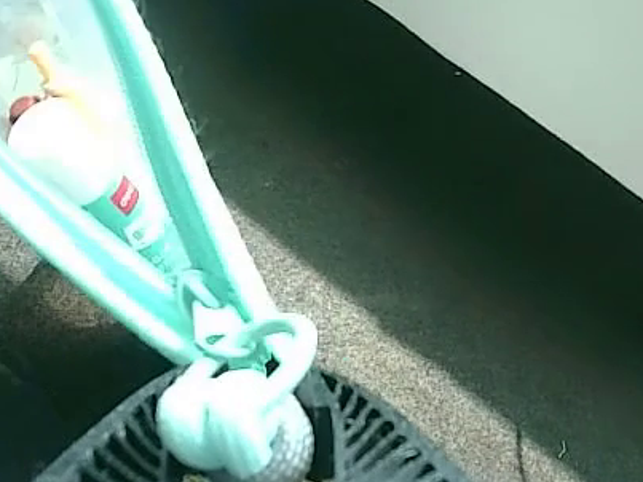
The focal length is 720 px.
Could you estimate how far pixel (35, 347) is from the camera?
30.5 centimeters
Is pixel (517, 374) farther from the camera than pixel (423, 98)? Answer yes or no.
no
closer to camera: pixel (195, 471) or pixel (428, 244)?
pixel (195, 471)
